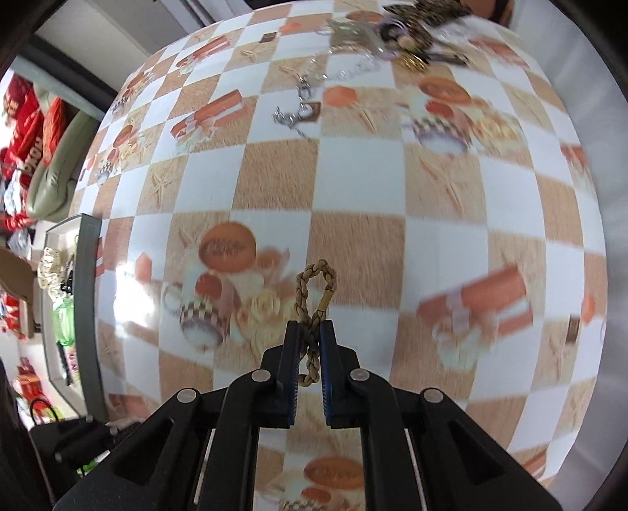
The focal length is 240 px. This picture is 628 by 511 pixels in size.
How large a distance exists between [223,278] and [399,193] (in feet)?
0.476

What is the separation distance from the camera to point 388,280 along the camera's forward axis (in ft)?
0.504

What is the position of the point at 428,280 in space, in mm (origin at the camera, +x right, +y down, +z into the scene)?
(80, 8, 147)

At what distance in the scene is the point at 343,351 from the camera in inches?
3.84

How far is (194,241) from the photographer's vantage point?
18.9 cm

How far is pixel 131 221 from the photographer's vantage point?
214mm

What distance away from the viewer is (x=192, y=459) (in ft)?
0.156

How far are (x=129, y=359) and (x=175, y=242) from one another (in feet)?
0.475

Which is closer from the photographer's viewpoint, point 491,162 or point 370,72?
point 491,162

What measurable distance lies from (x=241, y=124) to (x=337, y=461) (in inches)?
11.94

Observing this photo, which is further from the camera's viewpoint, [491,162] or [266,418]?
[491,162]

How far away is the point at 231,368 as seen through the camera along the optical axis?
6.69 inches

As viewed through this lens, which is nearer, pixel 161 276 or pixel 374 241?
pixel 374 241

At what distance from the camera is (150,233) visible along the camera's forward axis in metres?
0.203

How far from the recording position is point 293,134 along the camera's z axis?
0.179 metres

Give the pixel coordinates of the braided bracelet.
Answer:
(314, 299)

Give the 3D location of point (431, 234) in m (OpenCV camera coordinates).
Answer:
(0.084, -0.023, 0.150)

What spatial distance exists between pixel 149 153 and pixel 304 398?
306 millimetres
